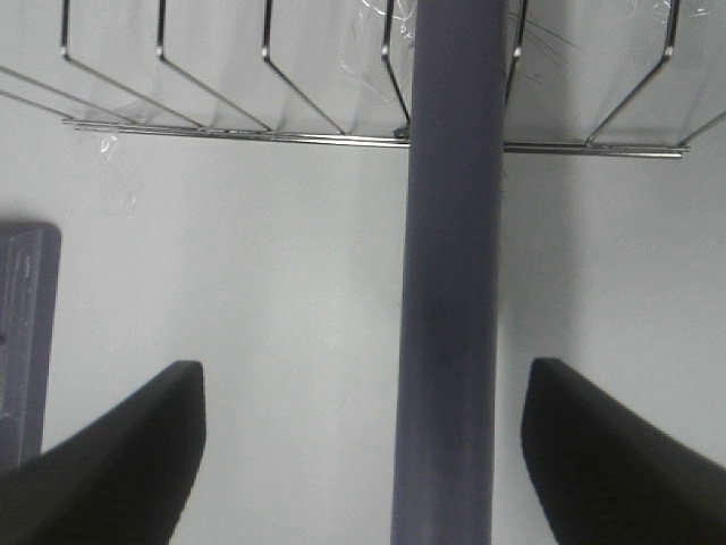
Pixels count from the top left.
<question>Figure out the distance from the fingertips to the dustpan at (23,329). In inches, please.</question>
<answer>approximately 11.1 inches</answer>
